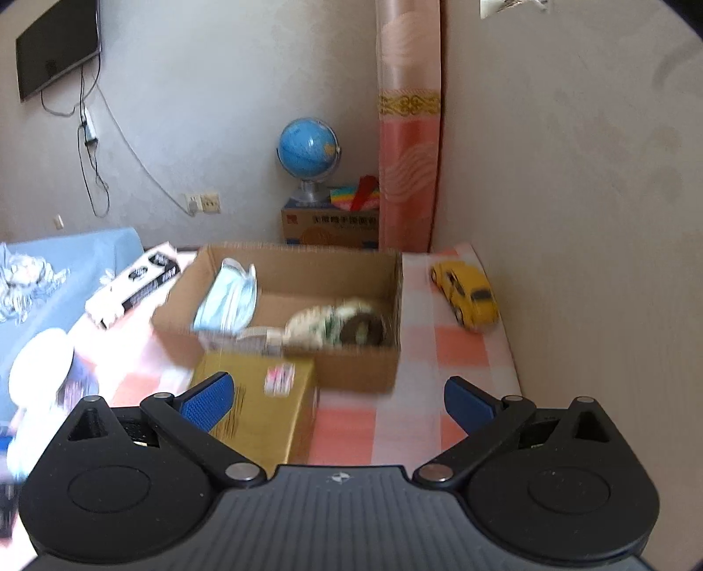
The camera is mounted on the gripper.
[request] For the spot at 458,237 and the spot at 500,133, which is farther from the camera?
[reply] The more distant is the spot at 458,237.
[request] What's the distance between the spot at 441,106 and the spot at 500,133 (millimeters)?
[reply] That's roughly 427 mm.
[request] How far does the spot at 441,106 lie from the point of view of this shot (millimeters)?
[reply] Roughly 670 mm.
[request] From the camera's point of view, is the spot at 219,167 or the spot at 134,428 farther away?
[reply] The spot at 219,167 is more distant.
[request] Check whether the spot at 404,120 lies at a greater depth than the spot at 301,294. Reply YES or NO.
[reply] YES
